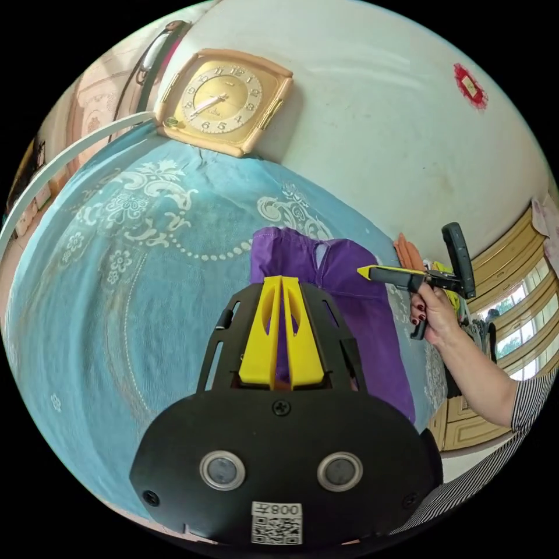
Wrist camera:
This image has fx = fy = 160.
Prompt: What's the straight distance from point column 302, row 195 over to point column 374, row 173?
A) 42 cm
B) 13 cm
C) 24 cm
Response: A) 42 cm

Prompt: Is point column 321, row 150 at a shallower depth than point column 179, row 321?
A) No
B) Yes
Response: A) No

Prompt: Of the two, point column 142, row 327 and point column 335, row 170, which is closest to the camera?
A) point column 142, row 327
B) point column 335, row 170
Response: A) point column 142, row 327

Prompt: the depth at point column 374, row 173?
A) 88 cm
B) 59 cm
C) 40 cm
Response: B) 59 cm

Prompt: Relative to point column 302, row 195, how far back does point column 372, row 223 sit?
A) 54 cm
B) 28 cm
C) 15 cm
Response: B) 28 cm

